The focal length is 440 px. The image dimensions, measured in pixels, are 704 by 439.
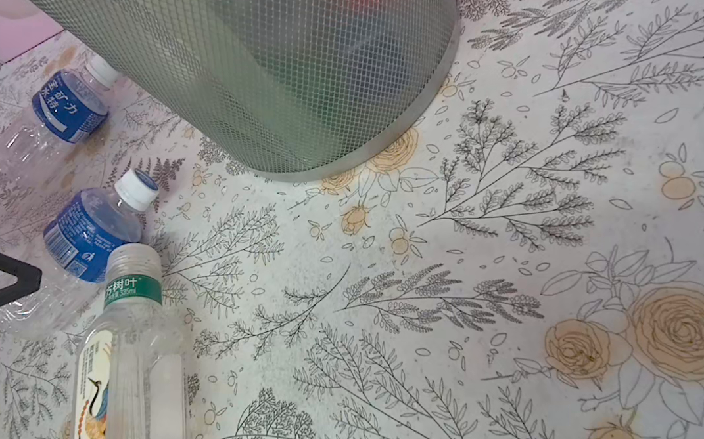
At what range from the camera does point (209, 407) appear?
0.950ft

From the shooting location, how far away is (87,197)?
0.34 m

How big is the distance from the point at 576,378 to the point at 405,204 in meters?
0.13

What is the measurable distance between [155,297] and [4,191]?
0.39 metres

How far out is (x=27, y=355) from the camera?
0.39 m

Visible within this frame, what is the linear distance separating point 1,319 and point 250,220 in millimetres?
319

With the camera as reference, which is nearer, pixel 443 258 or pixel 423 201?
pixel 443 258

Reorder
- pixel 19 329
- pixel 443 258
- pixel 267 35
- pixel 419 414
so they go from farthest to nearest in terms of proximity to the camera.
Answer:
pixel 19 329 > pixel 443 258 > pixel 419 414 > pixel 267 35

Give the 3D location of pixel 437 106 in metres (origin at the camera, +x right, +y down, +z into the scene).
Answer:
(0.056, -0.072, 0.308)

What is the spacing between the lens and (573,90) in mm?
273

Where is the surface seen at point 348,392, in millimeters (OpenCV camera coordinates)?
(-3, 93, 255)

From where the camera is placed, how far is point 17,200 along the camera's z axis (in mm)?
513

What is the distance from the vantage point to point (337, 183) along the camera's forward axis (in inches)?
12.51

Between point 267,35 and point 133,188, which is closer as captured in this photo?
point 267,35

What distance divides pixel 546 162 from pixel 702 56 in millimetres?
90

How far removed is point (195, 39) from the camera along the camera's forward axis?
19.9 centimetres

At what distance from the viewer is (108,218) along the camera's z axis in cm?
34.6

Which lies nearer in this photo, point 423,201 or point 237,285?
point 423,201

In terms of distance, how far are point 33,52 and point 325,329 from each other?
72.1 cm

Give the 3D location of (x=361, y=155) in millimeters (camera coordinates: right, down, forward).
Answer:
(5, -41, 307)

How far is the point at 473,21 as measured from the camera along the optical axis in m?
0.32

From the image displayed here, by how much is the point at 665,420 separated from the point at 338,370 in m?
0.15

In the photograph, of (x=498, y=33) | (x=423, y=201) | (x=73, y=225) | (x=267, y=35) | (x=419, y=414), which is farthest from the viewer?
(x=73, y=225)
